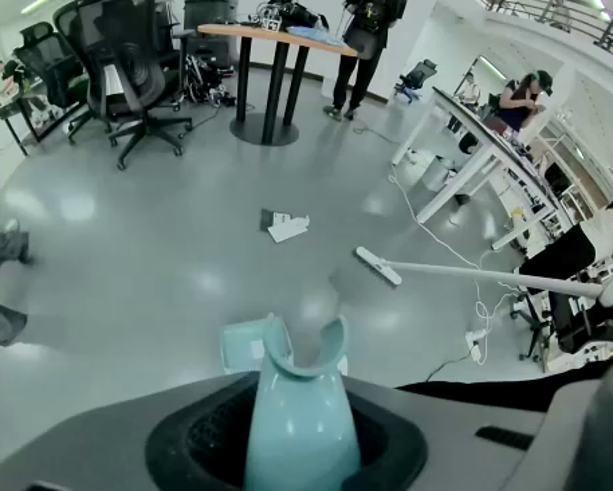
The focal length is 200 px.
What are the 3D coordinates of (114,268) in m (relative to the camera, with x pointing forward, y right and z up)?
(0.737, -0.933, -0.084)

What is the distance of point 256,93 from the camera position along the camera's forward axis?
7.240ft

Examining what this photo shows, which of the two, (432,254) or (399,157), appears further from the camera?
(399,157)

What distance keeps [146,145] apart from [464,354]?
2.74m

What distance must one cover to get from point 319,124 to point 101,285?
90.95 inches

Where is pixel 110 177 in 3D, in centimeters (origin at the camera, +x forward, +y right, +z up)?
(101.5, -131.2, 52.3)

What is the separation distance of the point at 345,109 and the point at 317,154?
4.353ft

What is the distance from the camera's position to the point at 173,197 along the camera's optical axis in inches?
41.47

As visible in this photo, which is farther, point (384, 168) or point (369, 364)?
point (384, 168)

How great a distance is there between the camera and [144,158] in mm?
1172

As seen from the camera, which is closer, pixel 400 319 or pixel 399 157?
pixel 400 319

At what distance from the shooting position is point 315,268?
3.435ft

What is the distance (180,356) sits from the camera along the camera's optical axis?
643 millimetres

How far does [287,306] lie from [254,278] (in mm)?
207

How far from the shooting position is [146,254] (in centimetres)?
82.7

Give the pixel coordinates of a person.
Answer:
[369, 15]

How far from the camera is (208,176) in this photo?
121.3cm

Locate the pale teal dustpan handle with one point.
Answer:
[302, 436]

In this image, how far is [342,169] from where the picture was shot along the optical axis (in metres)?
1.65
